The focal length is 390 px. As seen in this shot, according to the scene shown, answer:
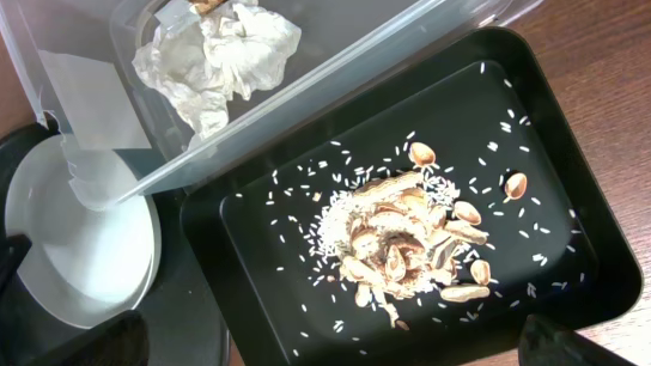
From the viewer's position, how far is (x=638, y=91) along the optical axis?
9.43 inches

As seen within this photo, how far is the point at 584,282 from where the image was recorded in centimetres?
25.5

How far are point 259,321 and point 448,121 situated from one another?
0.222m

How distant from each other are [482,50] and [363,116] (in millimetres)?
93

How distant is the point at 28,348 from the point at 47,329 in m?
0.042

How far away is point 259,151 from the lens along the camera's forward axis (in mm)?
300

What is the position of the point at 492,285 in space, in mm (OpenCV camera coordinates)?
(119, 73, 274)

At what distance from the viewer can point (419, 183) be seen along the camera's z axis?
284 mm

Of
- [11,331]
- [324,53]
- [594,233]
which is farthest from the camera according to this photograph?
[11,331]

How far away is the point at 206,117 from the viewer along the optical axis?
0.306m

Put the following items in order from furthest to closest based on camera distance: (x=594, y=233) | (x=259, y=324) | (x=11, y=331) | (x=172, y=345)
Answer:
(x=11, y=331) → (x=172, y=345) → (x=259, y=324) → (x=594, y=233)

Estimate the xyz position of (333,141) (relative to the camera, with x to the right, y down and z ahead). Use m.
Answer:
(0.006, -0.032, 0.305)

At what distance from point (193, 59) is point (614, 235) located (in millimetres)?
309

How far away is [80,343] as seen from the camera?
73 mm

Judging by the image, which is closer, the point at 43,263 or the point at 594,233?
the point at 594,233

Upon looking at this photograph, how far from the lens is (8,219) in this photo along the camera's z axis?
411 millimetres

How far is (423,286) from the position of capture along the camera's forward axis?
287mm

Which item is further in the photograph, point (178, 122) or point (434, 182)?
point (178, 122)

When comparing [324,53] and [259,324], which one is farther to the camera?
[259,324]

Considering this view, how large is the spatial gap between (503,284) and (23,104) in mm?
494

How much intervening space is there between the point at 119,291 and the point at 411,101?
12.90 inches

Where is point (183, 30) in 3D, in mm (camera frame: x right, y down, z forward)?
(-105, -113, 291)

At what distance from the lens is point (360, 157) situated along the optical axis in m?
0.298
